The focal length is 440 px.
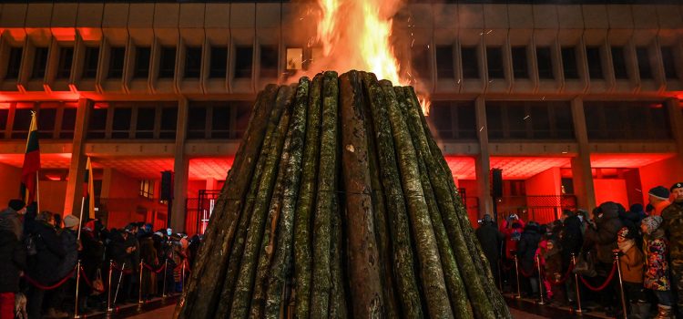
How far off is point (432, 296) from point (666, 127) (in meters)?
29.7

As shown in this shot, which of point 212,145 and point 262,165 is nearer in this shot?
point 262,165

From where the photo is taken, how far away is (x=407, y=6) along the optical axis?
84.6 ft

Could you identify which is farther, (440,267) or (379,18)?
(379,18)

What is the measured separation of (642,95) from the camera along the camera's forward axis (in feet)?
87.0

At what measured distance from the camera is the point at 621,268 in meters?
7.46

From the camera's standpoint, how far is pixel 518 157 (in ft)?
86.7

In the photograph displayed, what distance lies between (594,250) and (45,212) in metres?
10.4

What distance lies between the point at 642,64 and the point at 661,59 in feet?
4.27

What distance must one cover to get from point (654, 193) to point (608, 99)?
75.6ft

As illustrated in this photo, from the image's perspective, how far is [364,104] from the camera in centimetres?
537

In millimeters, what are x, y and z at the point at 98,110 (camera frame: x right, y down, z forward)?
(-14809, -2973, 26906)

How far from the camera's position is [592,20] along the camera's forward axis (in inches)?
1011

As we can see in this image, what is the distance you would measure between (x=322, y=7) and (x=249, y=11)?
17674 millimetres

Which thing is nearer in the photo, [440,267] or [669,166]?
[440,267]

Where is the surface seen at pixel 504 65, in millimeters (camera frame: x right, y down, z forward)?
(9679, -5581, 26109)

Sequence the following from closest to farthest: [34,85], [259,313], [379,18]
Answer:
[259,313]
[379,18]
[34,85]

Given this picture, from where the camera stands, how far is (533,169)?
30.2 meters

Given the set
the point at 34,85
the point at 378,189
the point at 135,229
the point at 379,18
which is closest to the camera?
the point at 378,189

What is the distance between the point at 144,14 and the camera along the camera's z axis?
84.4 feet

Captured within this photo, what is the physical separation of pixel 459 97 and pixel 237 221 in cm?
2417

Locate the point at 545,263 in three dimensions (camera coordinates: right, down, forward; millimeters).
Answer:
(4488, 2289, 9680)

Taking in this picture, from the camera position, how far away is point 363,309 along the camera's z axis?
3719 millimetres
